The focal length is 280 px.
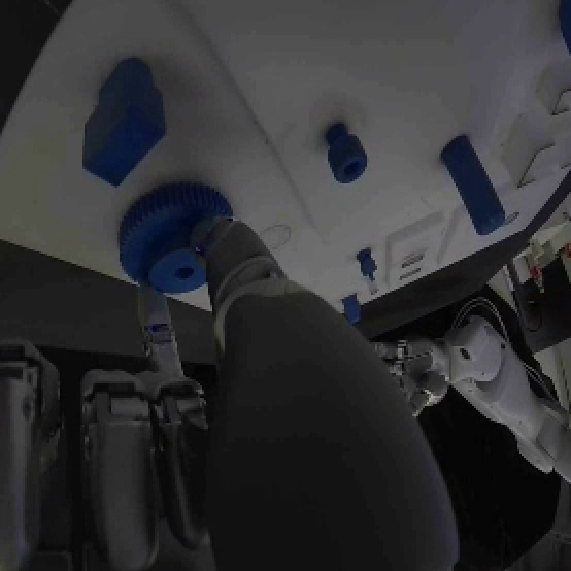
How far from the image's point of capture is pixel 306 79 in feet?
0.262

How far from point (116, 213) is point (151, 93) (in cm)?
6.5

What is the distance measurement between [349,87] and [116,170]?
0.076m

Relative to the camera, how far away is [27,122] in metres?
0.059

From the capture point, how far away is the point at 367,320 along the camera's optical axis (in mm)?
520

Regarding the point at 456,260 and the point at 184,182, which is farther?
the point at 456,260

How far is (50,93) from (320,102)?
0.281 ft

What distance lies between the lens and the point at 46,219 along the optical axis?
9.1 cm

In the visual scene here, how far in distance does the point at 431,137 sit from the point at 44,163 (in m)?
0.160

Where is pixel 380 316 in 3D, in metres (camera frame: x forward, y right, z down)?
(0.534, 0.187, 0.044)

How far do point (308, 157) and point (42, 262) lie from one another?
143 millimetres

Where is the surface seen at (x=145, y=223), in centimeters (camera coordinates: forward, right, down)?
(10.8, -5.9, -2.3)

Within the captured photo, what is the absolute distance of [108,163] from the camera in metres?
0.061

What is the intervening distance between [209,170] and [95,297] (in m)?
0.117

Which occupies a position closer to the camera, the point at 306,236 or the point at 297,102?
the point at 297,102

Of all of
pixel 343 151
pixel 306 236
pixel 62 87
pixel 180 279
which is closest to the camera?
pixel 62 87

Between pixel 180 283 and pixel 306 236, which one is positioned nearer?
pixel 180 283

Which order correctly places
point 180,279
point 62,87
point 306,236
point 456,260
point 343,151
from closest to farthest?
1. point 62,87
2. point 343,151
3. point 180,279
4. point 306,236
5. point 456,260

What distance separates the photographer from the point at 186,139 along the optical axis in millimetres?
97

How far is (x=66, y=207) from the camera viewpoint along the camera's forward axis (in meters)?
0.093

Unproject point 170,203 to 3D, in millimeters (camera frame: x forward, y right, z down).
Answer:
(109, -47, -29)

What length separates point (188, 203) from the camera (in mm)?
112

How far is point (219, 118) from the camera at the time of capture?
0.095 metres
